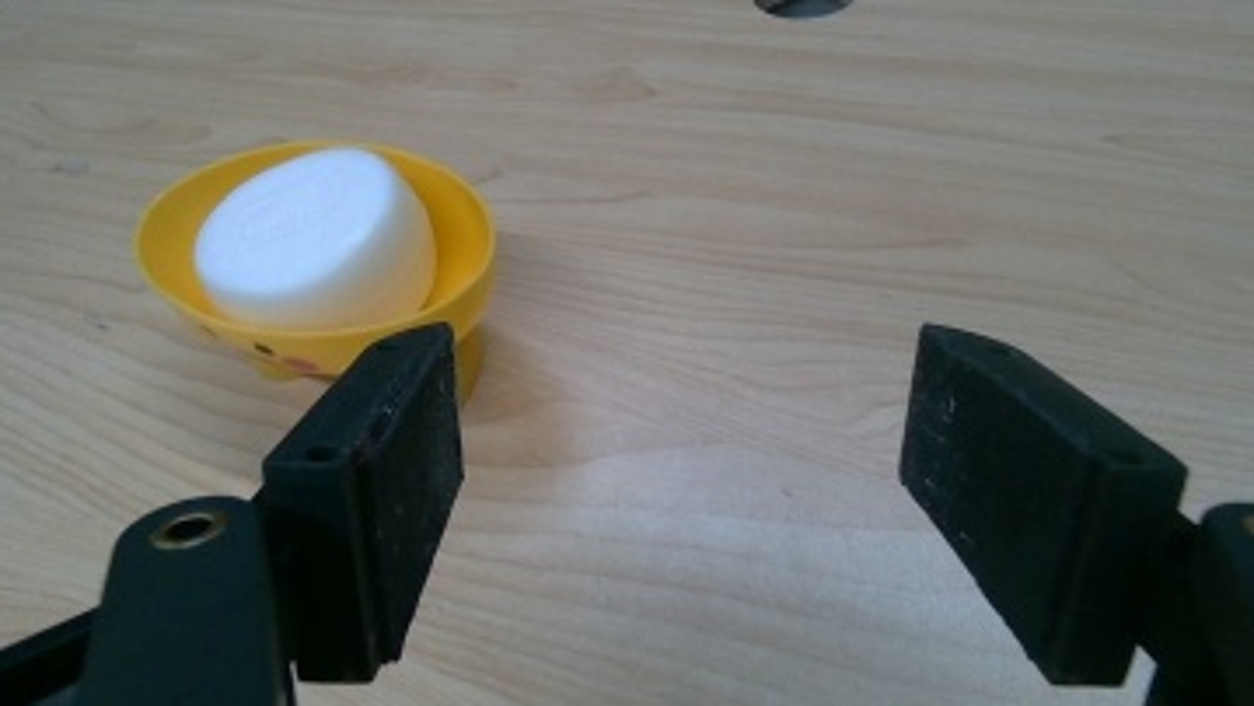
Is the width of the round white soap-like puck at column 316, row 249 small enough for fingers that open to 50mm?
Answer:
no
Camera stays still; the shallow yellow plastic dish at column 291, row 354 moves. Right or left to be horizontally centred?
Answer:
right
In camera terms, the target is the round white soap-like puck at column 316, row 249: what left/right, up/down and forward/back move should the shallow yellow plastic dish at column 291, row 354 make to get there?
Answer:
right by 7mm, up by 29mm, forward by 0mm
